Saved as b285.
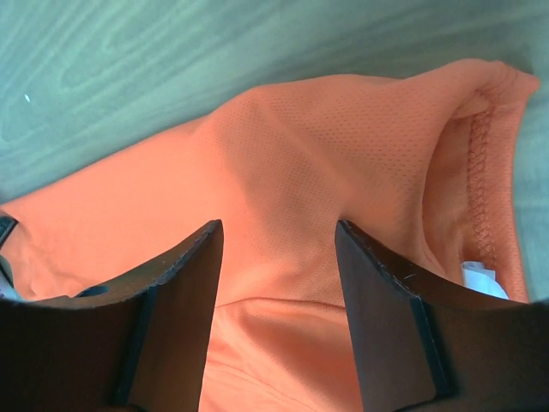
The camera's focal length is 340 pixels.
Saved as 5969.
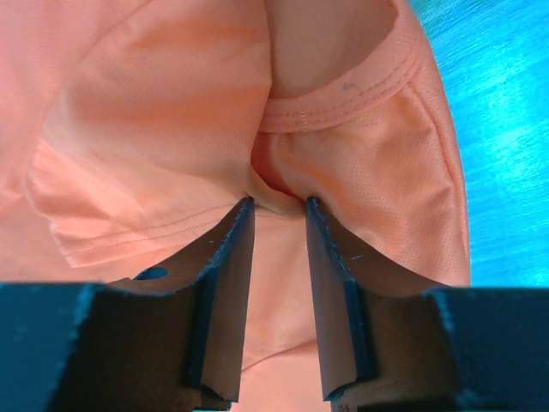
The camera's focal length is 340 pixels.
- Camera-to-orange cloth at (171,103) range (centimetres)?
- 15.0 cm
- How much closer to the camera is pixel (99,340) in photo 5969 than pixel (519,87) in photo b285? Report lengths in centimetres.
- 6.0 cm
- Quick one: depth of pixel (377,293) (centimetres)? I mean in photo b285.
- 9.7 cm
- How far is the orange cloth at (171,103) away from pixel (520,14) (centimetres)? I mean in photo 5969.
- 14.6 cm
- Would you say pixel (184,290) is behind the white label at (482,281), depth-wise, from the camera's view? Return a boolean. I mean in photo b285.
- false
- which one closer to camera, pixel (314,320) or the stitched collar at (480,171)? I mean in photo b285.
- the stitched collar at (480,171)
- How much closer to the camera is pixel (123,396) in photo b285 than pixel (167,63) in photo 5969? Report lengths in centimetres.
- 7.6 cm
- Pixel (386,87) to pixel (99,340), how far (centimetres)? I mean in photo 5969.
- 13.5 cm
